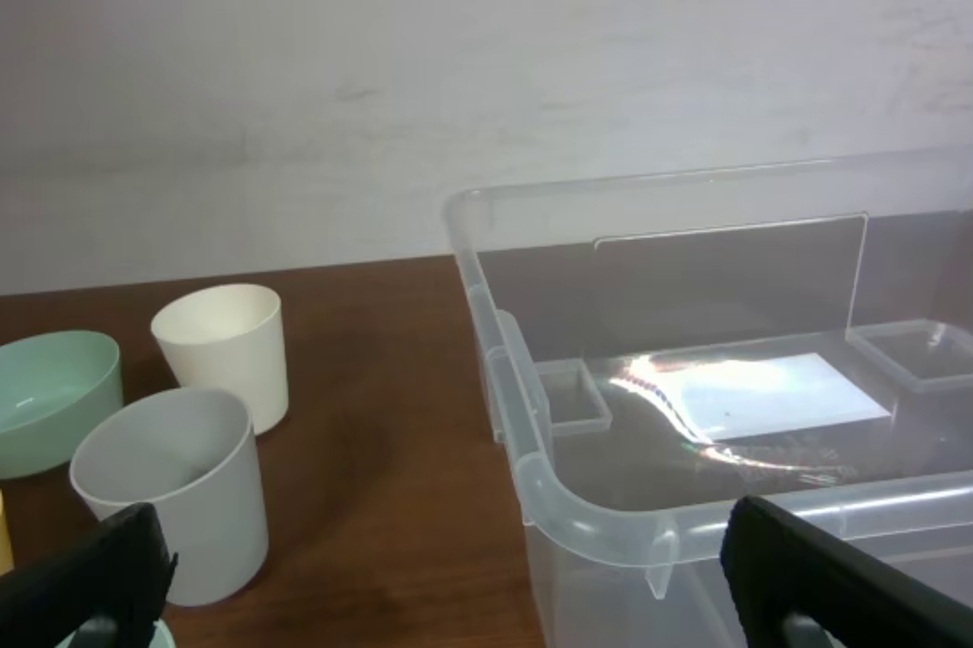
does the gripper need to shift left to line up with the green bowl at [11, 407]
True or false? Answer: true
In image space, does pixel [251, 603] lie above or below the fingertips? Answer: below
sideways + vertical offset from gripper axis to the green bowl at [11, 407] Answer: left 31.5 cm, down 16.2 cm
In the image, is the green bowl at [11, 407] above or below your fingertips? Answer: above
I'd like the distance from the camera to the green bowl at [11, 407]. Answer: about 41.2 cm
